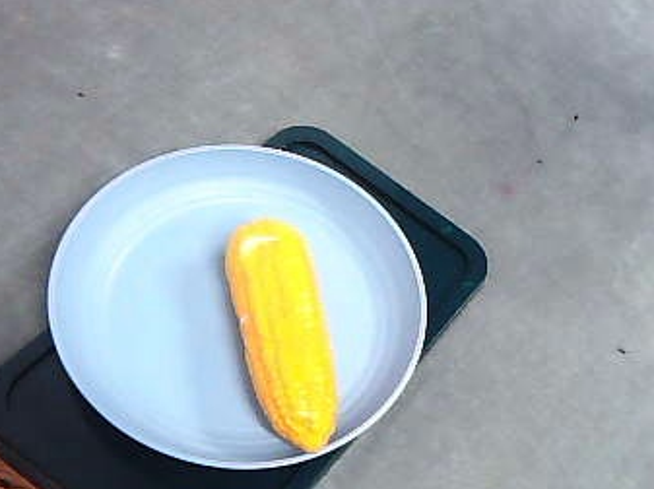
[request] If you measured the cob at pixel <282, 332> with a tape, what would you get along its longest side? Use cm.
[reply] My estimate is 13.8 cm.
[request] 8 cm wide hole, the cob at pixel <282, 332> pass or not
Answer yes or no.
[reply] Yes
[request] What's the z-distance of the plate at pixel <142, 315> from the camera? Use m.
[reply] Around 0.498 m.
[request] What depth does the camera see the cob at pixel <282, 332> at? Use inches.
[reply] Around 18.4 in.
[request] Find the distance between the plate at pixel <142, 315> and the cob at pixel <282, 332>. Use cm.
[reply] I get 9.0 cm.
